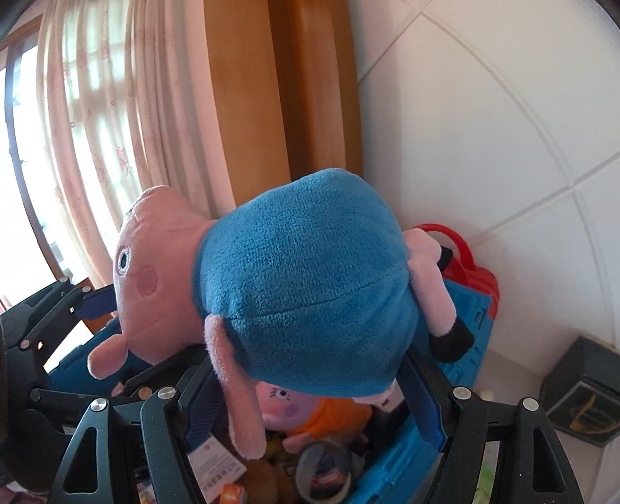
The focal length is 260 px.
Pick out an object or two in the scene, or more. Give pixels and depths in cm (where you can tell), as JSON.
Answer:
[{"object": "dark box", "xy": [592, 400]}, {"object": "red case", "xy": [475, 275], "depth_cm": 36.6}, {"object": "tape roll", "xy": [324, 471], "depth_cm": 23.5}, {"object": "small pig plush", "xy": [278, 400], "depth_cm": 26.1}, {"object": "open blue bin", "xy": [466, 321]}]

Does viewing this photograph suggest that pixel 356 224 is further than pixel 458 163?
No

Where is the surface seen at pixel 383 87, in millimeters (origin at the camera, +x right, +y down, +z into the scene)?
(146, -336, 432)

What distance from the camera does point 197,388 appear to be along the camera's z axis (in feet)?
0.231

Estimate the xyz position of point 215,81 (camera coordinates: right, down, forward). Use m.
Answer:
(-0.262, -0.478, 0.570)

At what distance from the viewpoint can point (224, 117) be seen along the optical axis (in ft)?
2.034

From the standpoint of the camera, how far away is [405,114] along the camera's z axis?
1.416ft

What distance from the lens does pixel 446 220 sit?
0.471 metres

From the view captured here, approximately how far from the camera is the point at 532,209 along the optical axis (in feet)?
1.055

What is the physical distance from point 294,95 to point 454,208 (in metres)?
0.391

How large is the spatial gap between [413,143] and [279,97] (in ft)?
0.913

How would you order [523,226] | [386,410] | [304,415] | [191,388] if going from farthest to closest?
[523,226], [386,410], [304,415], [191,388]

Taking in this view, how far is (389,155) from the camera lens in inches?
19.76

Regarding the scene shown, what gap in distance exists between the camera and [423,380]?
0.249ft

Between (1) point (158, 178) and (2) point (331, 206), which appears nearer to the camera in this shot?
(2) point (331, 206)

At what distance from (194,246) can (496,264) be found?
0.524 metres

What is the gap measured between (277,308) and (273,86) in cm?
50.9

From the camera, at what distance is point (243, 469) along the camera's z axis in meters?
0.217
